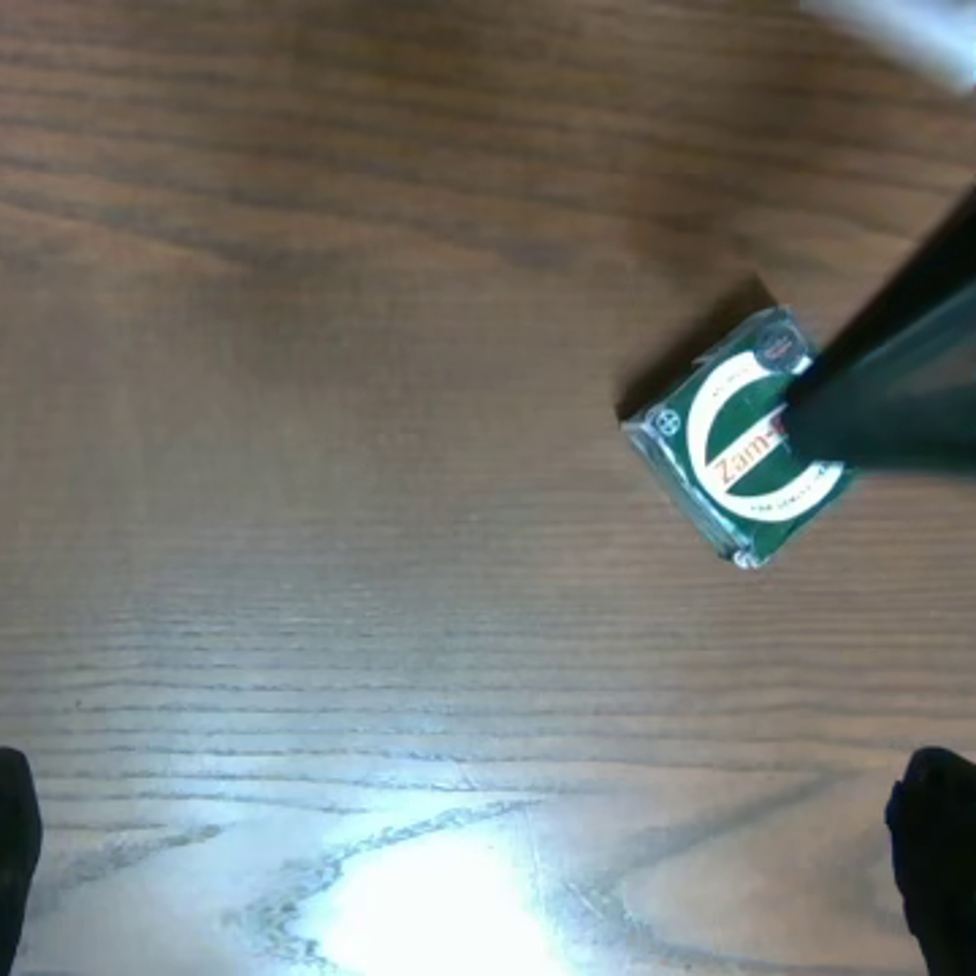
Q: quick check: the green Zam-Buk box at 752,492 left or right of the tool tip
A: To center on the green Zam-Buk box at 752,492, the arm must translate right.
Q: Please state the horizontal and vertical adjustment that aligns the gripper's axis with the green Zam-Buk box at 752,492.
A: The alignment correction needed for the green Zam-Buk box at 752,492 in the gripper frame is 95mm to the right and 54mm down.
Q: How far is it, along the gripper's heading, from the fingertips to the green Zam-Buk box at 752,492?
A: The approach depth from the fingertips to the green Zam-Buk box at 752,492 is about 186mm.
